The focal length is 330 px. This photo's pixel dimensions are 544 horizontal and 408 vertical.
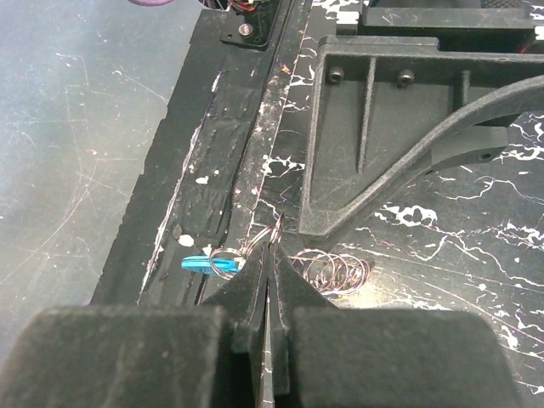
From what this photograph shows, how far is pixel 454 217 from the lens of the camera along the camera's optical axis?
37.0 centimetres

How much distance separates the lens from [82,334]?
0.103 ft

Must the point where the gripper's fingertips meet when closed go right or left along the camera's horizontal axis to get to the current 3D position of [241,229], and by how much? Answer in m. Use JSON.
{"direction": "left", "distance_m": 0.034}

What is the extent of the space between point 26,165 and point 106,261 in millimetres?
186

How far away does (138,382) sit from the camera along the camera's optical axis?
0.095ft

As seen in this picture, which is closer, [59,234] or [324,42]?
[324,42]

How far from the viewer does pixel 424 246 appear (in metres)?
0.364

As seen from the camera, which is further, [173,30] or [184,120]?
[173,30]

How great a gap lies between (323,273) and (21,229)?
14.79 inches

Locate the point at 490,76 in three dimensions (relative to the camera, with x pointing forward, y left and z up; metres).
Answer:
(0.136, -0.090, 0.054)

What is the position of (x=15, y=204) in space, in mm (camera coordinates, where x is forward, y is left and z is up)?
(425, 331, 4)

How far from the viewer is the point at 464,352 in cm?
3.1

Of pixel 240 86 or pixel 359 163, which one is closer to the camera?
pixel 359 163

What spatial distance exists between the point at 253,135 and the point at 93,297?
27.1 centimetres

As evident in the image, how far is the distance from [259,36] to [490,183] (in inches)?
13.77

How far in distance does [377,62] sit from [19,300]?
45.5 centimetres

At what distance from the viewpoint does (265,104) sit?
0.440 meters

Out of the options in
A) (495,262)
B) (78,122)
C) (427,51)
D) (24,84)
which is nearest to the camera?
(427,51)

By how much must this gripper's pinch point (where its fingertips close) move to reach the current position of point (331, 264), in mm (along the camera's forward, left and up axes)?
(218, -66, -43)

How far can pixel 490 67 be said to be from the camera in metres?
0.132

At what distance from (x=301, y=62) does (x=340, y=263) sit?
0.271m

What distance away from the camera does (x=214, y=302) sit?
0.082m

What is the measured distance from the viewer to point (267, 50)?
463mm

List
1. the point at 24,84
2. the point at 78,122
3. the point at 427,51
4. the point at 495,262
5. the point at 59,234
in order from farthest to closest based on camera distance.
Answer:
1. the point at 24,84
2. the point at 78,122
3. the point at 59,234
4. the point at 495,262
5. the point at 427,51

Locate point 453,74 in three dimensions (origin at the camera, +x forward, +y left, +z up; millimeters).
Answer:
(138, -76, 56)

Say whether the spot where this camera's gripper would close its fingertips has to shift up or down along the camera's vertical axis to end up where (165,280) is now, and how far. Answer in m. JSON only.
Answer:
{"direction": "down", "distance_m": 0.063}

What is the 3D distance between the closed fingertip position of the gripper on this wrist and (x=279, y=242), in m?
0.216
